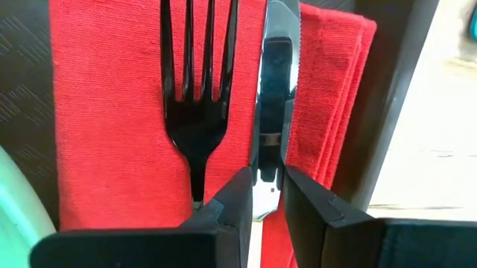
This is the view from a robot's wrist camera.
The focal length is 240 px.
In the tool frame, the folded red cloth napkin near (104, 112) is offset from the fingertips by 6.5 cm left, 3.1 cm up and 0.5 cm back.
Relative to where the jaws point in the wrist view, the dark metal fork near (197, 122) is 2.5 cm up.
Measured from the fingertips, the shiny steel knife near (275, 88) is 3.9 cm away.
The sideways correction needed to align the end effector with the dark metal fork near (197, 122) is 3.0 cm left.
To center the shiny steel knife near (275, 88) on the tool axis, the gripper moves 0.3 cm right and 3.8 cm up.
